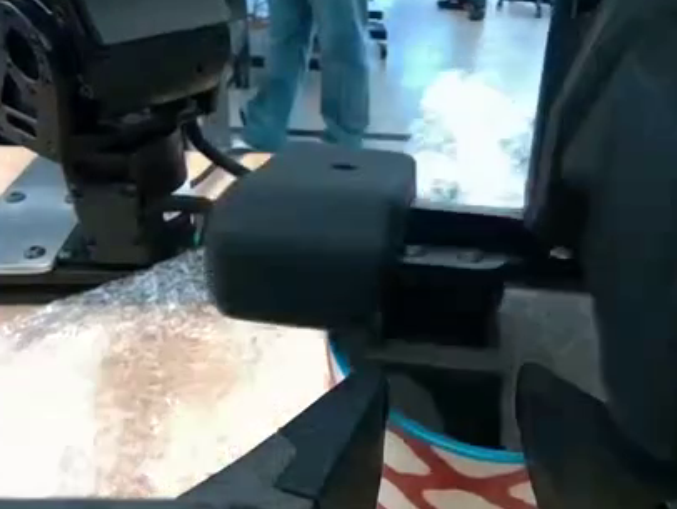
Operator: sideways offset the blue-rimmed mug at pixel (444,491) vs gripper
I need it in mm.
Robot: 2 millimetres left
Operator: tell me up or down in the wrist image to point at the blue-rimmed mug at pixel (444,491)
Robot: Down
